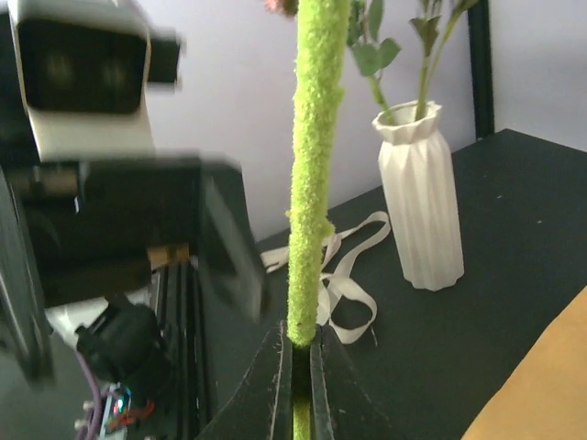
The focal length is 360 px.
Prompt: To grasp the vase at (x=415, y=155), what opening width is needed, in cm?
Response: 7.9 centimetres

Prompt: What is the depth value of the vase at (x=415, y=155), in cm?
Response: 38.1 centimetres

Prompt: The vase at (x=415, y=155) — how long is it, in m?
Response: 0.245 metres

